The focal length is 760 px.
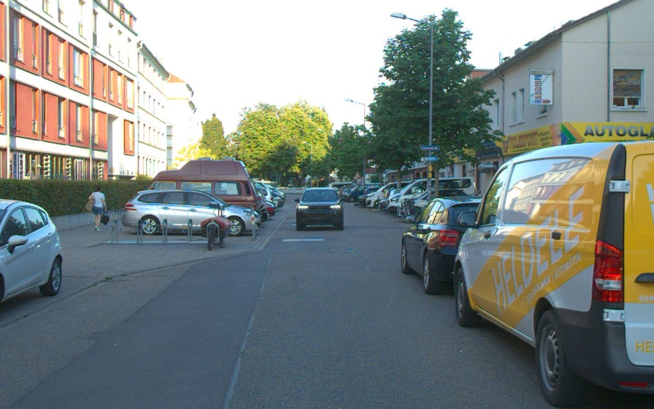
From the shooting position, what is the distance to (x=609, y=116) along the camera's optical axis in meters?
32.6

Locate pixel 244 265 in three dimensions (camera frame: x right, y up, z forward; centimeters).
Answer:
(-172, -121, 1592)

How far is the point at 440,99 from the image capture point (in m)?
35.2

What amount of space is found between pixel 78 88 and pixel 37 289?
4202 cm

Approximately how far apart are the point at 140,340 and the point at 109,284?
6.00m

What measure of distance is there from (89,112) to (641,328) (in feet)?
172

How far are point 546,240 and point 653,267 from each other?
1129mm

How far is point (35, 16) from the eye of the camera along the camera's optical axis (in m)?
42.7

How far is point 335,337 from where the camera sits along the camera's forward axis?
8.05 m

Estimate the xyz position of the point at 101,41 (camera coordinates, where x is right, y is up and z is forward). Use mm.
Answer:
(-16661, 11512, 55950)

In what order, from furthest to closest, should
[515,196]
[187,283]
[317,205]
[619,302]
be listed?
[317,205] > [187,283] > [515,196] > [619,302]

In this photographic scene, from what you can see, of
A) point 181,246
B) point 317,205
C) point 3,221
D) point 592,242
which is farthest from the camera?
point 317,205

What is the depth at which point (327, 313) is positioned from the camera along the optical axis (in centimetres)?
961

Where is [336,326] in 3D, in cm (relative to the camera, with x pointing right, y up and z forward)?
(11, -133, 874)

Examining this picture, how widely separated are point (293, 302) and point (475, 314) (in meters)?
2.88

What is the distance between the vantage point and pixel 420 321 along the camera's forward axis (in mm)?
9089

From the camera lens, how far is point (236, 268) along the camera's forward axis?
15550 mm

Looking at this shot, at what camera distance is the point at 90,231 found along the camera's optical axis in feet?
87.7

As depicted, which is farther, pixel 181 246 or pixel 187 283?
pixel 181 246

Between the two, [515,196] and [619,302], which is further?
[515,196]

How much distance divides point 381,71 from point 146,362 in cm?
3061

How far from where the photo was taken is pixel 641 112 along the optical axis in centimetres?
3267
